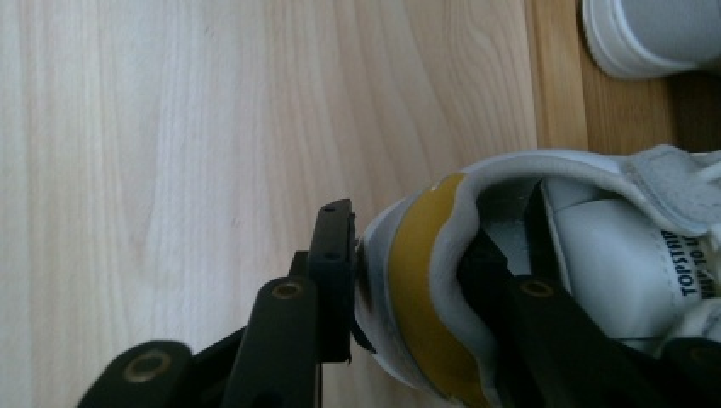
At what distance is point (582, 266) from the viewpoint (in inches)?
3.89

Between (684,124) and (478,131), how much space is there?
0.390ft

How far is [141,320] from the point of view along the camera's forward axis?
14.8 centimetres

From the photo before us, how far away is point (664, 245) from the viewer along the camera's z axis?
0.085m

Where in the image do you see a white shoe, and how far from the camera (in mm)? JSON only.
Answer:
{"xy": [597, 230], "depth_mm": 94}

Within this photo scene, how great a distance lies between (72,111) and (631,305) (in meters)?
0.200

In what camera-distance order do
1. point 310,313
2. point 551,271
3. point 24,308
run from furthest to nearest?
1. point 24,308
2. point 551,271
3. point 310,313

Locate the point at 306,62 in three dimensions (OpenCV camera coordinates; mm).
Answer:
(-23, -63, 163)

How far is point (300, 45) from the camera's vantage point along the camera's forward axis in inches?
6.40

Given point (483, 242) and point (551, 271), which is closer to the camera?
point (483, 242)

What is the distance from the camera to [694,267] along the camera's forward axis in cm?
8.3

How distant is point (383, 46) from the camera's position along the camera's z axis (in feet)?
0.554

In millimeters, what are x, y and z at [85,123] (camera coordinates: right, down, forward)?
(-110, -33, 147)

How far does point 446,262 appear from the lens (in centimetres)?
7.7

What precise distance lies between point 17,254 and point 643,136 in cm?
29.0

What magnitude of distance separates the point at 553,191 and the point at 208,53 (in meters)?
0.143

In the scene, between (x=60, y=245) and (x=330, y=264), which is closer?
(x=330, y=264)

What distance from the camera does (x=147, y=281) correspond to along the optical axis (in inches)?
5.86
